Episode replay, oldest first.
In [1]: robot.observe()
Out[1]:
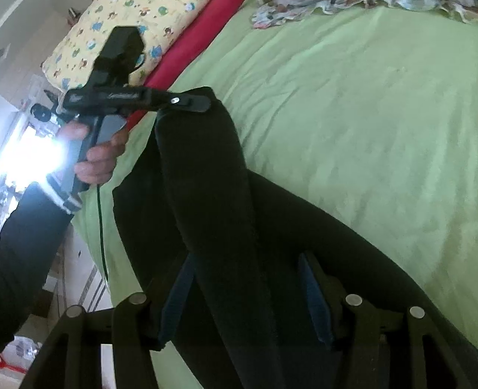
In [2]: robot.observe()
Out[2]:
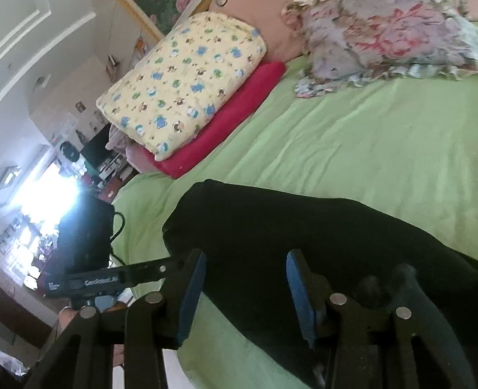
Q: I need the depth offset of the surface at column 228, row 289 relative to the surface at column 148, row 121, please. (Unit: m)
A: -0.308 metres.
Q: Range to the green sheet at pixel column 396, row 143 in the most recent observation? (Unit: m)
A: 0.232 metres.
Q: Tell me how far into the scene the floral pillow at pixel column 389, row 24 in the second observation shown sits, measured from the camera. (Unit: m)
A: 0.253 metres.
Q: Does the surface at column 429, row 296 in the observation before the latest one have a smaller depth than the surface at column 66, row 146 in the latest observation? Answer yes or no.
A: Yes.
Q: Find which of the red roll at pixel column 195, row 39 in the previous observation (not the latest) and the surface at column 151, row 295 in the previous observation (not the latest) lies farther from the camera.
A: The red roll at pixel column 195, row 39 in the previous observation (not the latest).
